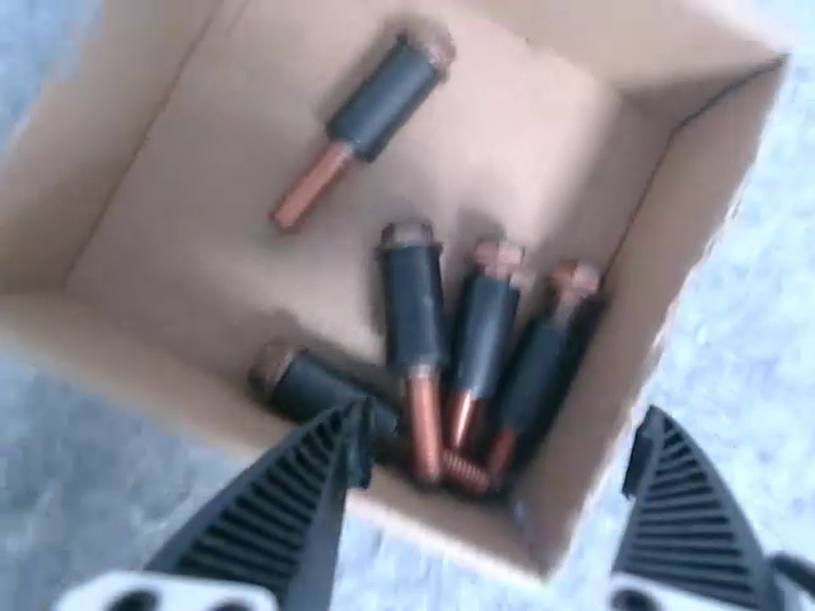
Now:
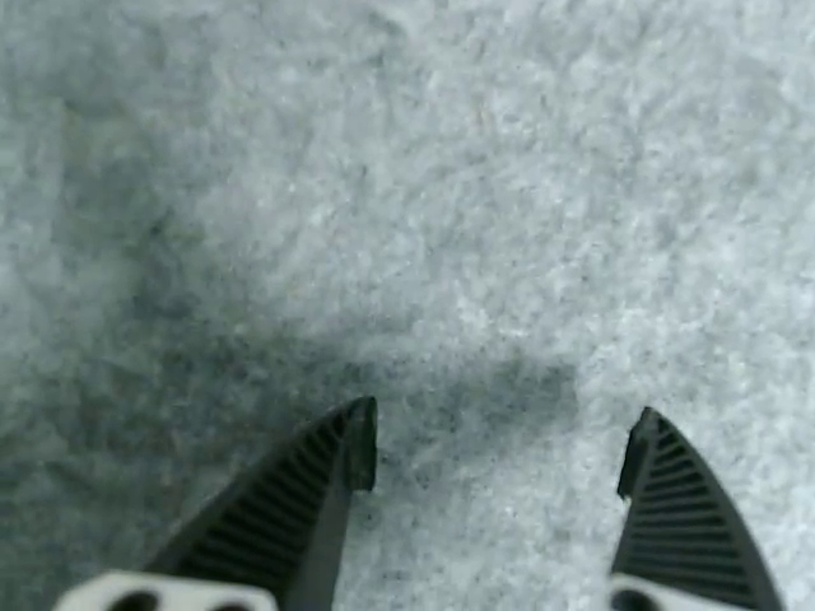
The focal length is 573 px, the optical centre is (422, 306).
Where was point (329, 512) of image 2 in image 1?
on the gripper
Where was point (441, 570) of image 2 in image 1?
out of view
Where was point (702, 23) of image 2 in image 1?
out of view
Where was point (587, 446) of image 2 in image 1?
out of view
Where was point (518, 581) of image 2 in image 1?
out of view
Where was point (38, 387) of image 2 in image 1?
out of view
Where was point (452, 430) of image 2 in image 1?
out of view
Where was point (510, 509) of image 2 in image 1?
out of view
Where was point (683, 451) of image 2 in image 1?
on the gripper
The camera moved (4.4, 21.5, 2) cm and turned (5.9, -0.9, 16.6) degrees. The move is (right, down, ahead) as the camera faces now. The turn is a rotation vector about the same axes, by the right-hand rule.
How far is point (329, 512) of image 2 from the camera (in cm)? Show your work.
In image 1: it moves with the camera, so can't triangulate
Depth ≈ 9.8 cm
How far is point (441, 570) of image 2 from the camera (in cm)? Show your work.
In image 1: out of view, so can't triangulate
Depth ≈ 13.0 cm
